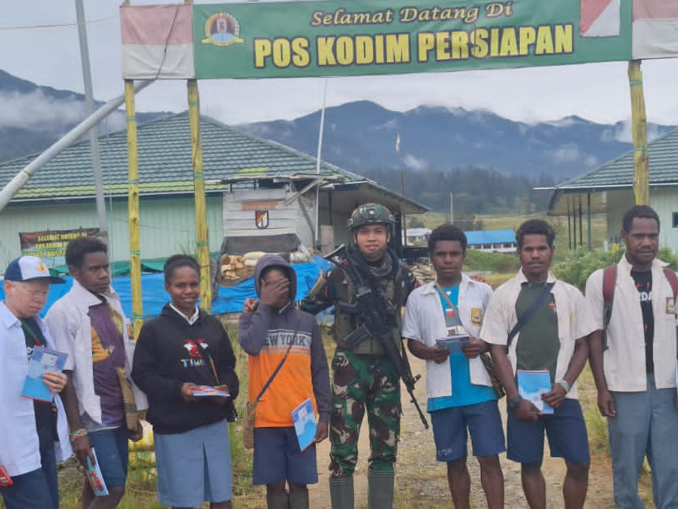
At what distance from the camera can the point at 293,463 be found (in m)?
4.28

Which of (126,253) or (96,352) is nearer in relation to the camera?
(96,352)

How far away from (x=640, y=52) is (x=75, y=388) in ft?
15.6

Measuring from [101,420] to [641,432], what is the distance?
2.81 m

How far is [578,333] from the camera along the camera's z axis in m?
4.42

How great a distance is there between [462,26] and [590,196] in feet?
52.5

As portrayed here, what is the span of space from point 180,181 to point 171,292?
42.5 feet

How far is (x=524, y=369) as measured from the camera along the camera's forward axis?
4363mm

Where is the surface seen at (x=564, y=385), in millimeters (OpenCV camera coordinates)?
(1162, 672, 4283)

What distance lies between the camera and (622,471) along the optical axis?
4498 mm

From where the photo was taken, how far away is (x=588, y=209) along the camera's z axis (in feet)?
75.2

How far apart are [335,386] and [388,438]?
40cm

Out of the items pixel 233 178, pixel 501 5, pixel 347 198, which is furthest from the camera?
pixel 347 198

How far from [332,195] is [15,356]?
1465 cm

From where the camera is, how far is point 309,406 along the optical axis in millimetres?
4276

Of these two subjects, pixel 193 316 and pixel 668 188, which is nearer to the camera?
pixel 193 316

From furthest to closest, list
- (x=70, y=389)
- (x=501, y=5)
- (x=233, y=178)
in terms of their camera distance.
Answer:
(x=233, y=178), (x=501, y=5), (x=70, y=389)

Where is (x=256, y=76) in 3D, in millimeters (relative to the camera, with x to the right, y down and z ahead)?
(-654, -1410, 6852)

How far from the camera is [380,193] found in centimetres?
1898

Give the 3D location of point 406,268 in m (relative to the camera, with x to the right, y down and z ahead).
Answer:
(0.38, 0.08, 4.74)

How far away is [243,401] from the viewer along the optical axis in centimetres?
750

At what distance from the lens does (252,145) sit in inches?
753
